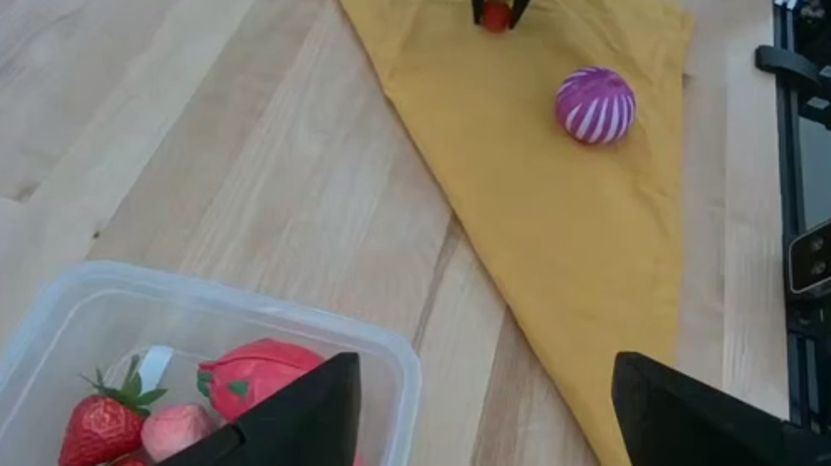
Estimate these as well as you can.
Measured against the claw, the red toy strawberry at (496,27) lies right.
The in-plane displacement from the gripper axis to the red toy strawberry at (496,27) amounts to 3.0cm to the right and 10.1cm up.
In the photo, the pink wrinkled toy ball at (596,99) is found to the right of the gripper.
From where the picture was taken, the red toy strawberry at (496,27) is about 41.9cm away.
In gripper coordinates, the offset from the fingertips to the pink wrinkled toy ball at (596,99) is 9.2cm to the right, 4.9cm up and 28.5cm forward.
